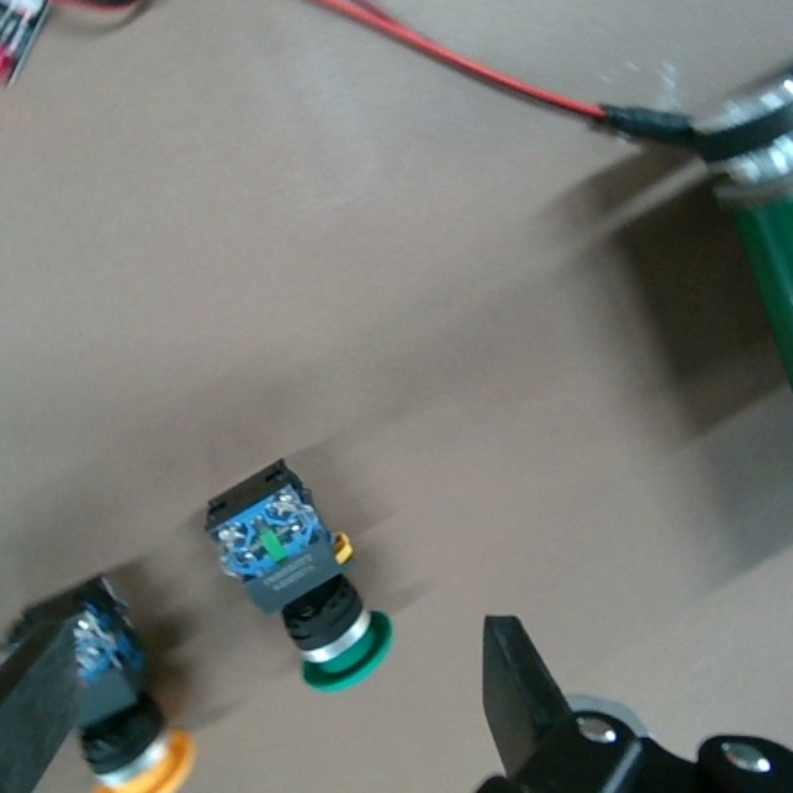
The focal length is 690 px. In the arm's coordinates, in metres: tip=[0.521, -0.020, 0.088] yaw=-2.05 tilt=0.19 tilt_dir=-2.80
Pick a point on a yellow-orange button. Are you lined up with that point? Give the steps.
Yellow-orange button: pixel (127, 722)
Spot straight below the gripper: (267, 512)
Gap right in the picture ≈ -0.053 m
Gap up in the picture ≈ -0.078 m
Picture right, in the arm's axes = (cos(yaw), sin(yaw)) = (cos(-2.05), sin(-2.05)) = (-0.461, -0.887)
Picture up, in the arm's axes = (-sin(yaw), cos(yaw)) = (0.887, -0.461)
Move = gap right × picture right + gap up × picture up = -0.053 × (-0.461, -0.887) + (-0.078) × (0.887, -0.461) = (-0.045, 0.083) m
New position = tip + move = (0.521, -0.020) + (-0.045, 0.083) = (0.476, 0.063) m
Length of the move = √((-0.045)² + 0.083²) = 0.094 m
Lined up (within 0.02 m)? 0.094 ≥ 0.02, so no
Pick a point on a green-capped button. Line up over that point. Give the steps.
Green-capped button: pixel (296, 580)
Spot straight below the gripper: (267, 512)
Gap right in the picture ≈ 0.009 m
Gap up in the picture ≈ -0.024 m
Picture right, in the arm's axes = (cos(yaw), sin(yaw)) = (cos(-2.05), sin(-2.05)) = (-0.461, -0.887)
Picture up, in the arm's axes = (-sin(yaw), cos(yaw)) = (0.887, -0.461)
Move = gap right × picture right + gap up × picture up = 0.009 × (-0.461, -0.887) + (-0.024) × (0.887, -0.461) = (-0.025, 0.003) m
New position = tip + move = (0.521, -0.020) + (-0.025, 0.003) = (0.496, -0.017) m
Length of the move = √((-0.025)² + 0.003²) = 0.025 m
Lined up already (within 0.02 m)? 0.025 ≥ 0.02, so no
